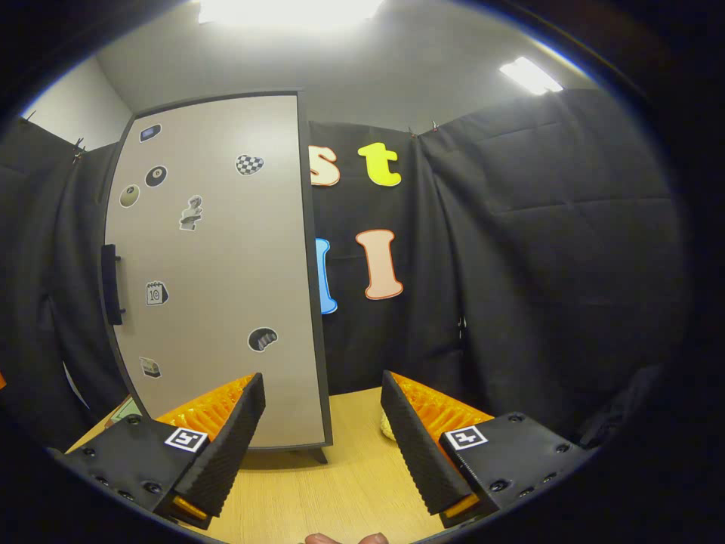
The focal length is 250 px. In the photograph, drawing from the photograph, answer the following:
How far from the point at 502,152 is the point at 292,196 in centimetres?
75.7

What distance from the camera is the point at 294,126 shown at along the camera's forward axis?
1.170ft

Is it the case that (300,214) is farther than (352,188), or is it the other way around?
(352,188)

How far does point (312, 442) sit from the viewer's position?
352mm

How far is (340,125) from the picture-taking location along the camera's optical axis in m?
1.11

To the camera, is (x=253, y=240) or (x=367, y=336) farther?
(x=367, y=336)

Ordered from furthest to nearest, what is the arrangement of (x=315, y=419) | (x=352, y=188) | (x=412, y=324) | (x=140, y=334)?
(x=352, y=188) > (x=412, y=324) > (x=315, y=419) > (x=140, y=334)

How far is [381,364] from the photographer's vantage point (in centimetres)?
107.6

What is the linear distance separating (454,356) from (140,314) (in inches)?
38.09

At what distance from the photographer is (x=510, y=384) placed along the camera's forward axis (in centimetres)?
63.9

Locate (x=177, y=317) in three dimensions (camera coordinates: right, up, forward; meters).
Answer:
(-0.282, -0.080, 0.285)

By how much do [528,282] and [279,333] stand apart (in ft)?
2.35

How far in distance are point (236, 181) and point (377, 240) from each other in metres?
0.79

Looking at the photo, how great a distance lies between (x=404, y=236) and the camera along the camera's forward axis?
1.05 meters

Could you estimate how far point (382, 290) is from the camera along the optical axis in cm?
104.4

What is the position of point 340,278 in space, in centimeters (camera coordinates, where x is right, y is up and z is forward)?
(-9.7, -3.2, 105.7)

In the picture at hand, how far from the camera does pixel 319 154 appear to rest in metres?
1.06
